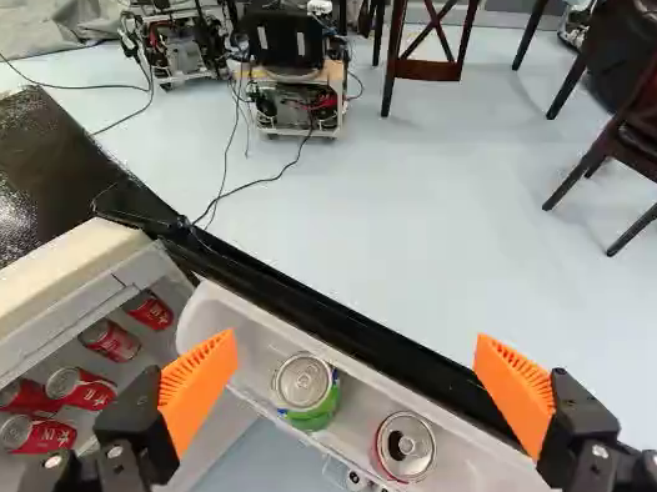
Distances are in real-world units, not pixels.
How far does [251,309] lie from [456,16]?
3.49 meters

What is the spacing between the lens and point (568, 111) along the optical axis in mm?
1969

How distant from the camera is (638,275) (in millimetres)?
1158

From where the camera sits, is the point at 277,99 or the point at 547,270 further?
the point at 277,99

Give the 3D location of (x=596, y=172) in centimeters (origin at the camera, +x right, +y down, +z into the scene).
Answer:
(151.5, -41.8, 157.8)

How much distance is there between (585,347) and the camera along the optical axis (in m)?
0.98

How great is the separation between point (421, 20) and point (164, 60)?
219.3 centimetres

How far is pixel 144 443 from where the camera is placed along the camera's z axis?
106 mm

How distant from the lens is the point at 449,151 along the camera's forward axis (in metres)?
1.71

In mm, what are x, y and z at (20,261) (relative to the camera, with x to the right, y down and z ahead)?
(-275, 15, 290)

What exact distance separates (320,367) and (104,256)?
0.23 meters

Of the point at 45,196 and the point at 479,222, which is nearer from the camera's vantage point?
the point at 45,196

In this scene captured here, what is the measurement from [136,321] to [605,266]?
1697 mm

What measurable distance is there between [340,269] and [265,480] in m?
0.74

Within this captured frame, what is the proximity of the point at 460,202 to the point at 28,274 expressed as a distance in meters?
1.51

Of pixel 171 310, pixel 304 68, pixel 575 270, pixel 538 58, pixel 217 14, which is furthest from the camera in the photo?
pixel 538 58

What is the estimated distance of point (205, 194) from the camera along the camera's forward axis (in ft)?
5.04

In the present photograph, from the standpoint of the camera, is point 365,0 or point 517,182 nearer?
point 517,182

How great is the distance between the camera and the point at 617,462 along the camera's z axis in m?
0.09

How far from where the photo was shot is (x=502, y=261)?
48.40 inches

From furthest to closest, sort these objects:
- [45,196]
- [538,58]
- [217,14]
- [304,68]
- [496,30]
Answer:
[496,30] > [538,58] > [217,14] > [304,68] > [45,196]

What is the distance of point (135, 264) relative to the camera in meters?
0.33

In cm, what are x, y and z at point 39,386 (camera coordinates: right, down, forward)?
(-49.7, 24.3, 53.5)
